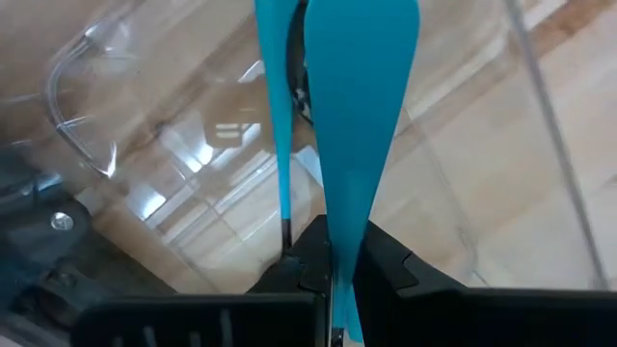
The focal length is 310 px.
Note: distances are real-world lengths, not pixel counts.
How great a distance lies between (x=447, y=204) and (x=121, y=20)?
0.616 feet

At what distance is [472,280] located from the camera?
20.4 centimetres

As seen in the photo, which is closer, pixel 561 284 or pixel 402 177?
pixel 402 177

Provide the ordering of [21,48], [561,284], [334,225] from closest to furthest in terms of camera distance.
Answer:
[334,225]
[21,48]
[561,284]

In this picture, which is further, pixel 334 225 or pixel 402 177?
pixel 402 177

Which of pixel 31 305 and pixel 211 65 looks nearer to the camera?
pixel 211 65

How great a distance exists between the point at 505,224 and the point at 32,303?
0.272 meters

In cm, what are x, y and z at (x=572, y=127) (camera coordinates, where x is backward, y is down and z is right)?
(-16.7, -2.6, 14.2)

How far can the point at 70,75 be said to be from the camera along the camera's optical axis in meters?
0.141

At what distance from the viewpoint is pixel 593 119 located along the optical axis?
16.6 centimetres

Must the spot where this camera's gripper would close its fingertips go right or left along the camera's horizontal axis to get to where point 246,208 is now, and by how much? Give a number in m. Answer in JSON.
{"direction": "left", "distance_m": 0.046}

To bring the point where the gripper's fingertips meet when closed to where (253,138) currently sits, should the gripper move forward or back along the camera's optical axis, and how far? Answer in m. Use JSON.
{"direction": "forward", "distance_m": 0.048}

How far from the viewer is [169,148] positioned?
6.19 inches

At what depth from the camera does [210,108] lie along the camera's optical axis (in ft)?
0.496

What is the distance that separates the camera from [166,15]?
13.5cm

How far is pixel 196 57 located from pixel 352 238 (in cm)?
11.3

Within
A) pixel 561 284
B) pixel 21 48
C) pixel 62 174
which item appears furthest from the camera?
pixel 561 284

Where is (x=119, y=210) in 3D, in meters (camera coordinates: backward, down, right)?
(-0.169, 0.019, -0.104)

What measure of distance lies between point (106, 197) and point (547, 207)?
253 millimetres

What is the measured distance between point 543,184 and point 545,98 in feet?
0.167

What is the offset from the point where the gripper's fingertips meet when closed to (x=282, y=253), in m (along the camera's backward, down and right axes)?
(-0.076, 0.027, -0.026)

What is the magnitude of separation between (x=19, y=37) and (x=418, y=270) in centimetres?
18.2

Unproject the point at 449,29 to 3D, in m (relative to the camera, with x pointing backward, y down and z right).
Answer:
(-0.144, -0.068, 0.065)

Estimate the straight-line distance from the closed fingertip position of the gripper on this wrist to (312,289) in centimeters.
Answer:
5.2

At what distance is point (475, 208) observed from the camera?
18.3 cm

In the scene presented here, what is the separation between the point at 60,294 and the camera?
0.163m

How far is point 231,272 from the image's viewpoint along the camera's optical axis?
188 millimetres
